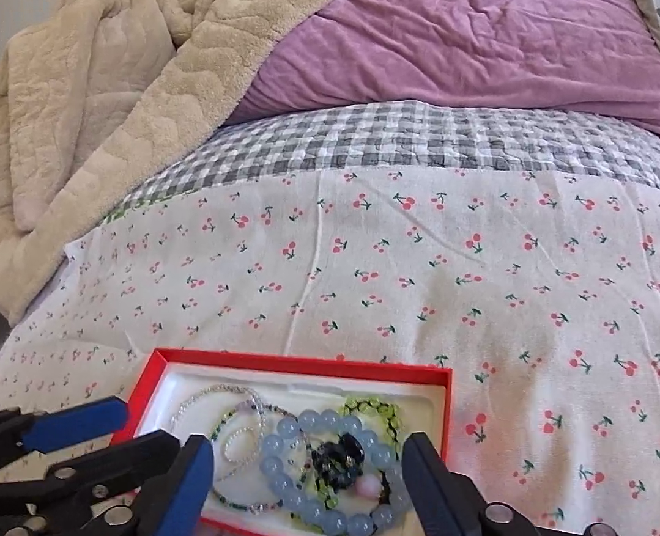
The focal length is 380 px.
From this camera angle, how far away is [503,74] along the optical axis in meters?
0.43

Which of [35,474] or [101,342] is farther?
[101,342]

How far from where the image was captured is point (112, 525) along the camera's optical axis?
5.6 centimetres

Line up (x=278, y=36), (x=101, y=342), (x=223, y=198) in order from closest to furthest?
(x=101, y=342)
(x=223, y=198)
(x=278, y=36)

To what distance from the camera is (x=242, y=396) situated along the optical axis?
7.77 inches

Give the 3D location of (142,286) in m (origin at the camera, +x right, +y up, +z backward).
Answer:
(-0.183, -0.013, -0.337)

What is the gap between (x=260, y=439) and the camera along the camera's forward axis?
0.17 meters

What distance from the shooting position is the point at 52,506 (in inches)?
2.82

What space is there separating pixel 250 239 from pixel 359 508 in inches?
10.21

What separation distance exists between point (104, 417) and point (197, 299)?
6.48 inches

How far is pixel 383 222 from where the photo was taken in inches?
12.21

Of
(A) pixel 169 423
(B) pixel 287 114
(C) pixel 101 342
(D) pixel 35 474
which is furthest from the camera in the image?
(B) pixel 287 114

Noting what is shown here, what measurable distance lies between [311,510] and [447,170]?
0.28 metres

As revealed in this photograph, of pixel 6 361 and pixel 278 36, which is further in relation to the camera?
pixel 278 36

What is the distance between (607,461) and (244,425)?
20.4 cm

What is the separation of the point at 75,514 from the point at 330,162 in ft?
1.14

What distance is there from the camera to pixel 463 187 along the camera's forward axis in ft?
0.99

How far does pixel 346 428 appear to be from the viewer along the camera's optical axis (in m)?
0.16

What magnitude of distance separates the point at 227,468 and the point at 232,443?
1.4 cm

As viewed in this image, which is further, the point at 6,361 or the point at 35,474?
the point at 6,361

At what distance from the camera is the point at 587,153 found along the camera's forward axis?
12.12 inches

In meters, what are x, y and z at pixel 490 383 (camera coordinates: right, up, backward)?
(0.096, -0.064, -0.200)

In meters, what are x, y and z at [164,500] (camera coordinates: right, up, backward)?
(-0.038, -0.052, -0.067)
